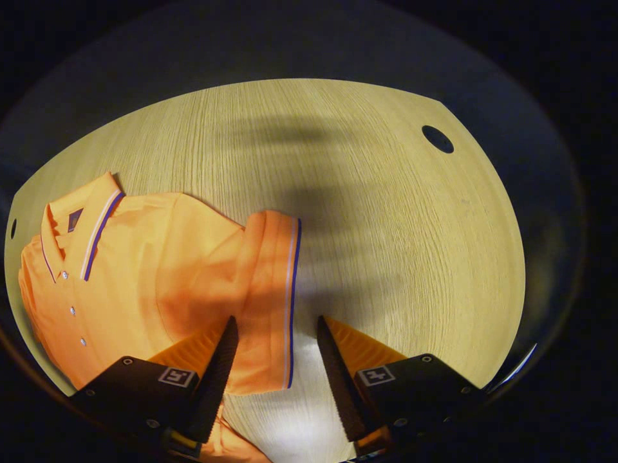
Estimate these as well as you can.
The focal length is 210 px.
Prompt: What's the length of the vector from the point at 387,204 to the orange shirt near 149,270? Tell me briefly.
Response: 198 mm

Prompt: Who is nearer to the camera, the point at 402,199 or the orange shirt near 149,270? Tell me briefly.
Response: Looks like the orange shirt near 149,270.

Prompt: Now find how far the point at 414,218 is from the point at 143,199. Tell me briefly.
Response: ~237 mm

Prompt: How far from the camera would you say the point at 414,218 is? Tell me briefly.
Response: 163 mm.

